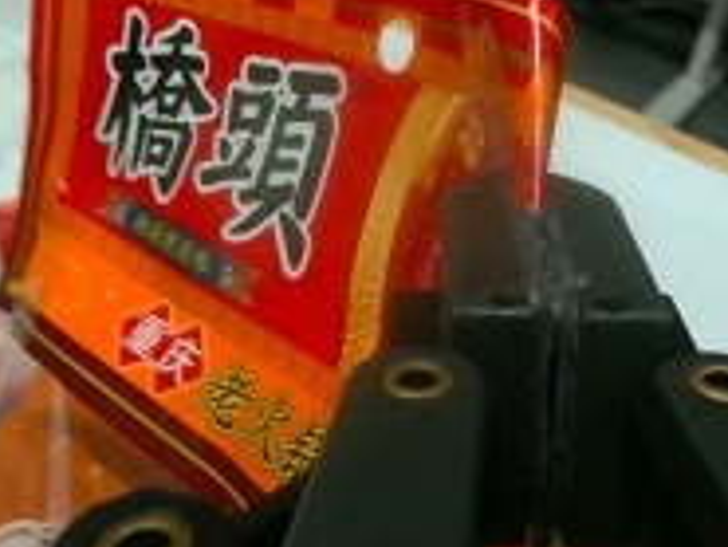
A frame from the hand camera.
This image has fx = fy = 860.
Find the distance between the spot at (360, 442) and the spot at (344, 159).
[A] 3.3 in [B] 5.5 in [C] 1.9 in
[A]
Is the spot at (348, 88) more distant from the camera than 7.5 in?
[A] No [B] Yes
[A]
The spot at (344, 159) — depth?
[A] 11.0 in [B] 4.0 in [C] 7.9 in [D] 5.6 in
[D]
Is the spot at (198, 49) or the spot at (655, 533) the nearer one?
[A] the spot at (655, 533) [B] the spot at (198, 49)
[A]
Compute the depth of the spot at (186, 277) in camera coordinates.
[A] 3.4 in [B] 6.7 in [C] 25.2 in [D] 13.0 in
[B]
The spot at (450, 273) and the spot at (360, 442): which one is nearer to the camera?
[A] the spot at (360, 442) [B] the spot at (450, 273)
[A]
